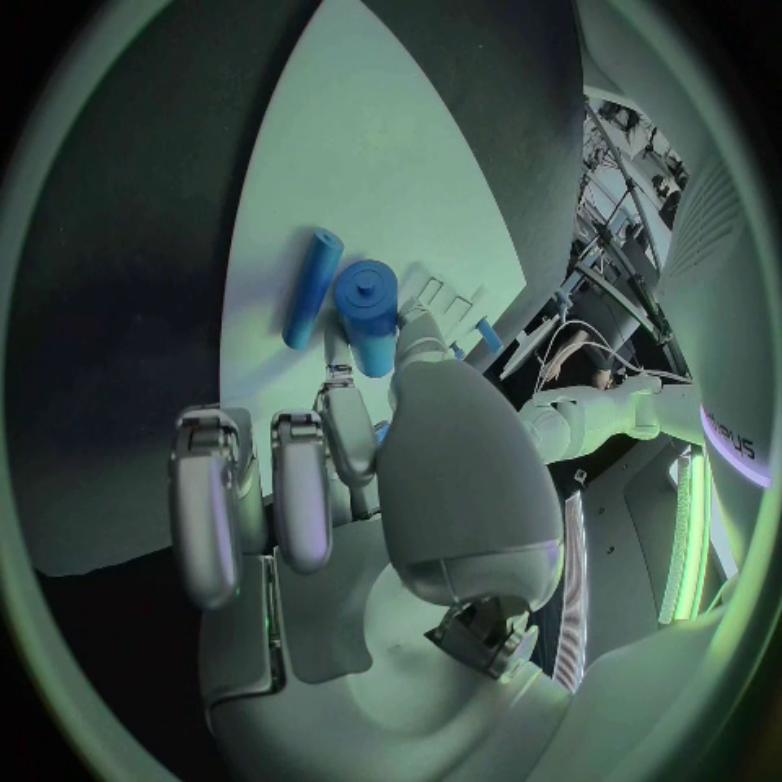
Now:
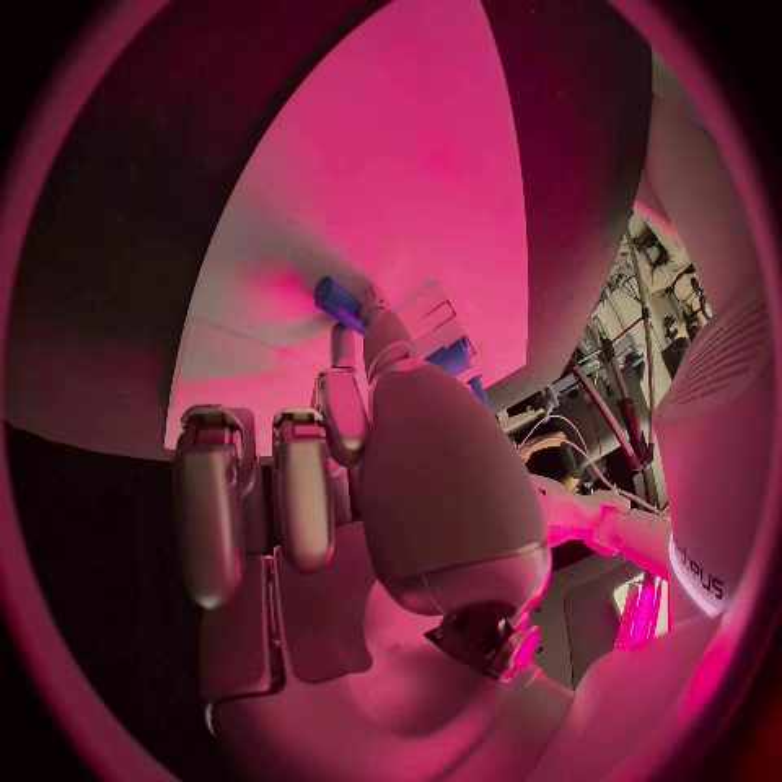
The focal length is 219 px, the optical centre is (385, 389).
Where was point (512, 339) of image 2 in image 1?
[505, 272]
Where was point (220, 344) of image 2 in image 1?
[253, 404]
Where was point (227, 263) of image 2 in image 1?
[240, 343]
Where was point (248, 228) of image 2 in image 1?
[249, 309]
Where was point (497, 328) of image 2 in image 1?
[488, 270]
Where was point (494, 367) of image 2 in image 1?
[496, 303]
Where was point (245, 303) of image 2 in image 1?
[265, 364]
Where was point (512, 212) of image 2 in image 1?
[468, 170]
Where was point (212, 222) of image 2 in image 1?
[218, 320]
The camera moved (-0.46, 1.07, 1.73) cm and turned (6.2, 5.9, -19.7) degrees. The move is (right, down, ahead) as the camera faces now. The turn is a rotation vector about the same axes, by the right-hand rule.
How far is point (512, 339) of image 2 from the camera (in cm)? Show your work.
In image 1: (505, 272)
Lens distortion: too large to triangulate
Depth ≈ 23.6 cm
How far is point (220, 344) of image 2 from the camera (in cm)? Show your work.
In image 1: (253, 404)
Lens distortion: too large to triangulate
Depth ≈ 11.5 cm
